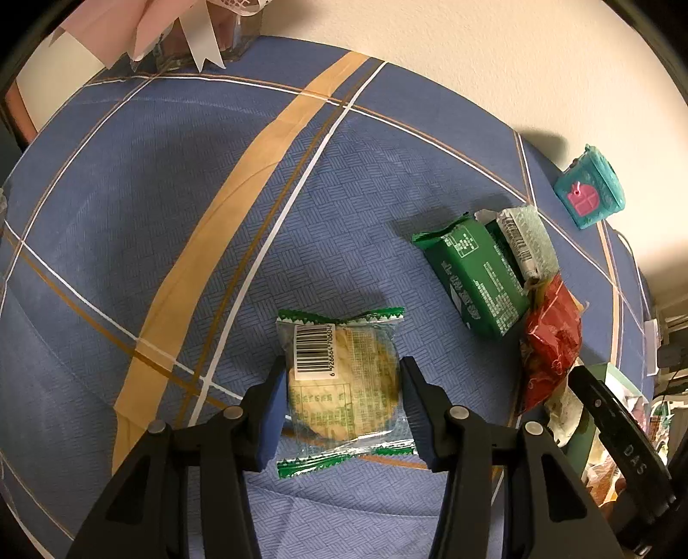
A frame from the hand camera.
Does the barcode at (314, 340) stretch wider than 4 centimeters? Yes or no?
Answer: no
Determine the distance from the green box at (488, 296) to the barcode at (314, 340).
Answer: approx. 10 centimeters
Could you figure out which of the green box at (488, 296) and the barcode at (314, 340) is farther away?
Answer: the green box
